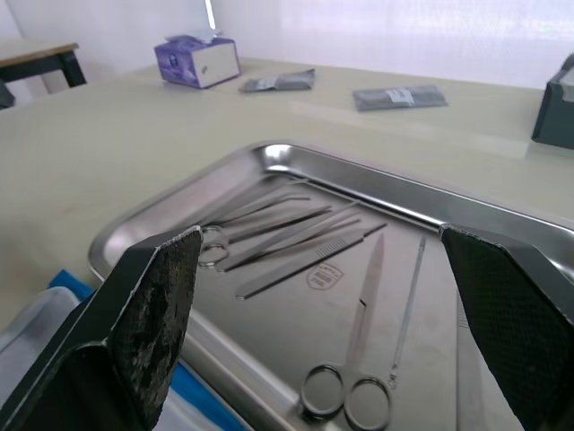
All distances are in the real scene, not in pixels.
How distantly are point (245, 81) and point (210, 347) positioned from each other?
22.75 inches

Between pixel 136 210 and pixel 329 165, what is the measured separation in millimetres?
170

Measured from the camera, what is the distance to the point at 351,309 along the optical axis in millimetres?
216

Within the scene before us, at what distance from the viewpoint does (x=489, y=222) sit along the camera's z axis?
236mm

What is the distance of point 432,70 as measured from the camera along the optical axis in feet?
2.058

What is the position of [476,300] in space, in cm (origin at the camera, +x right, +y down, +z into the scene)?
(4.5, 2.1, 8.3)

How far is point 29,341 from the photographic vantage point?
0.203 metres

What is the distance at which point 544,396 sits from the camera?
0.062 metres

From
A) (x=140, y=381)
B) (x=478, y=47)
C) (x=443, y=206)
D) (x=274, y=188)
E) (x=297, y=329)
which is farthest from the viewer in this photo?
(x=478, y=47)

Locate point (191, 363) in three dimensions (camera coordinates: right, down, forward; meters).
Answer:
(-0.051, 0.080, 0.183)

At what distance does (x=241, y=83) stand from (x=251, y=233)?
46.3 cm

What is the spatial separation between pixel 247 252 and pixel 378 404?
14.1 centimetres

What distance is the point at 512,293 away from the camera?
69 millimetres

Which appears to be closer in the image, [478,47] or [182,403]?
[182,403]

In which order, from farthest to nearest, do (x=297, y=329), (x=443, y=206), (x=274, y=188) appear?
1. (x=274, y=188)
2. (x=443, y=206)
3. (x=297, y=329)

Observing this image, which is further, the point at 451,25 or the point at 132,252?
the point at 451,25

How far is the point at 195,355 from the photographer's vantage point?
189mm

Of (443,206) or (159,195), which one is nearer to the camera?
(443,206)

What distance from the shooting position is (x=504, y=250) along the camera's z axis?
0.073 m

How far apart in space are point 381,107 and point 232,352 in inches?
16.02

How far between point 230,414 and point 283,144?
24.7cm

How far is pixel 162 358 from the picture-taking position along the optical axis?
71 mm

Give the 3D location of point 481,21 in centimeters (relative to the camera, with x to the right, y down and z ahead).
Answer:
(31.2, -30.7, 55.2)
